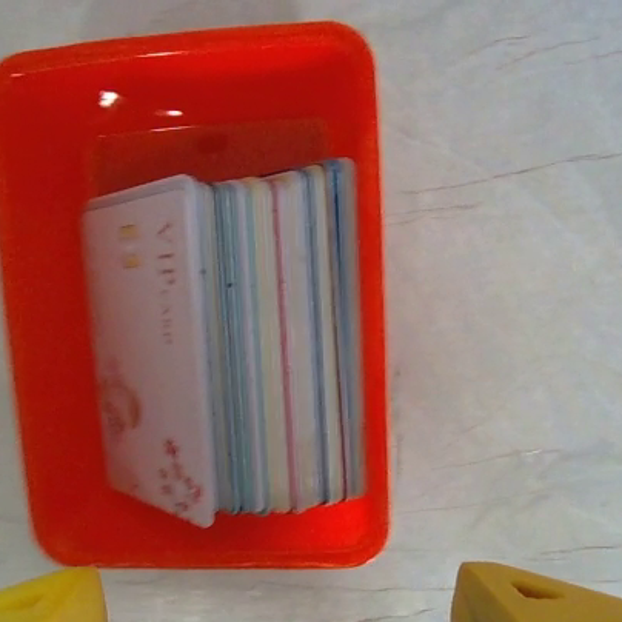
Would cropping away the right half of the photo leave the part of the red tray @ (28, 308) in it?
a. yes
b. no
a
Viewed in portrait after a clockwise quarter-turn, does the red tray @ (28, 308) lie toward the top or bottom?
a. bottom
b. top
b
